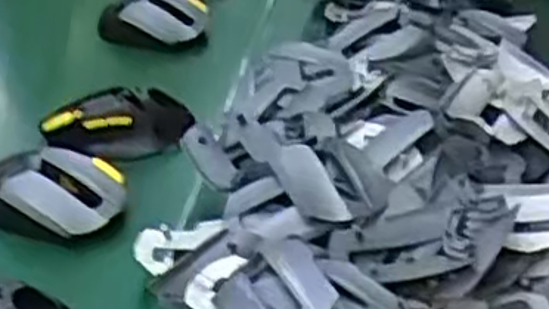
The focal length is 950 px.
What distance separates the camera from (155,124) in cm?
71.3

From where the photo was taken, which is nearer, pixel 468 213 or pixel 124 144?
pixel 468 213

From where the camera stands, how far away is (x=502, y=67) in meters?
0.712

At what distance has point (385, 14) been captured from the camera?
819 mm

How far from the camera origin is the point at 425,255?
0.540m

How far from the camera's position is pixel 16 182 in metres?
0.619

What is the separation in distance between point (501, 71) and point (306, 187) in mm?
211

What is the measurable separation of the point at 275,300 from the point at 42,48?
3.202 ft

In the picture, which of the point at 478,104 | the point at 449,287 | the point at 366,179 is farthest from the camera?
the point at 478,104

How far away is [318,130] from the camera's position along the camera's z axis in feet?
2.039

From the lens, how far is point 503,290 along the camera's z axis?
0.532m

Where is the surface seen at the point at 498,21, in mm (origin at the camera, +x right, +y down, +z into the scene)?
(202, -120, 858)

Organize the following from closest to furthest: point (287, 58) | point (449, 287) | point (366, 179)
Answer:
point (449, 287) → point (366, 179) → point (287, 58)

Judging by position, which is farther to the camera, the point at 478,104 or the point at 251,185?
the point at 478,104

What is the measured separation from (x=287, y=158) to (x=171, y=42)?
31.0 cm

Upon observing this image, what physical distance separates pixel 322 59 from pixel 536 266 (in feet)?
0.894

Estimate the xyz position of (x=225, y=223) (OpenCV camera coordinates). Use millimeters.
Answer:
(-30, 43, 580)

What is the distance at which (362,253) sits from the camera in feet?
1.788

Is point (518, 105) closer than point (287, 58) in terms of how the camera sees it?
Yes

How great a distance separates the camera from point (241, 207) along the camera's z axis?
1.945ft

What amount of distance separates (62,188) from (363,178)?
197mm

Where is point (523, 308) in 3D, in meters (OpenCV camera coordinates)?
(0.137, 0.084, 0.520)

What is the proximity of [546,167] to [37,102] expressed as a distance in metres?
0.959
